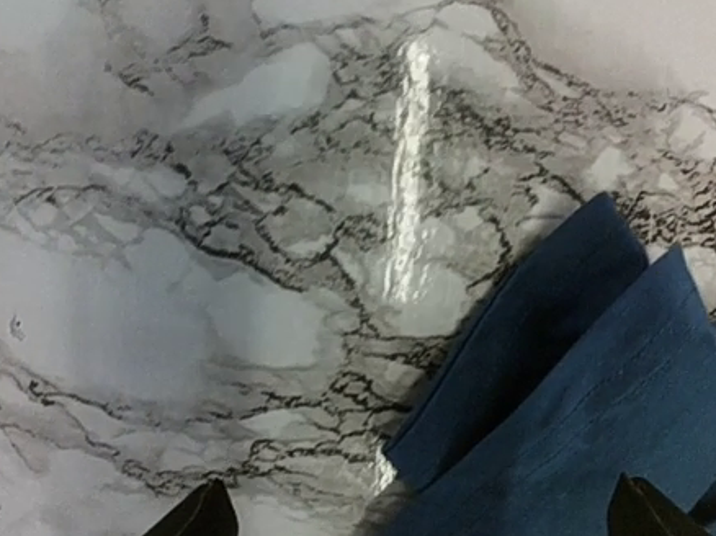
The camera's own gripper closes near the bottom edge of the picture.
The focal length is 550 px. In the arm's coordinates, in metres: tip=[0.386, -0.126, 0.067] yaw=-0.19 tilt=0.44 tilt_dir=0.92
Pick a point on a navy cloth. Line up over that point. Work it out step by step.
Navy cloth: pixel (594, 373)
Where the gripper would land: (380, 410)
Offset right in the image ≈ 0.049 m
Offset up in the image ≈ 0.016 m
Image right, in the arm's axes = (cos(yaw), sin(yaw)) = (cos(-0.19), sin(-0.19)) = (0.982, -0.189)
Image up, in the arm's axes = (-sin(yaw), cos(yaw)) = (0.189, 0.982)
Move = offset right × image right + offset up × image up = 0.049 × (0.982, -0.189) + 0.016 × (0.189, 0.982) = (0.051, 0.006) m
New position = tip + move = (0.386, -0.126) + (0.051, 0.006) = (0.437, -0.120) m
Distance to move = √(0.051² + 0.006²) = 0.051 m
Lined up already (within 0.02 m)? 0.051 ≥ 0.02, so no
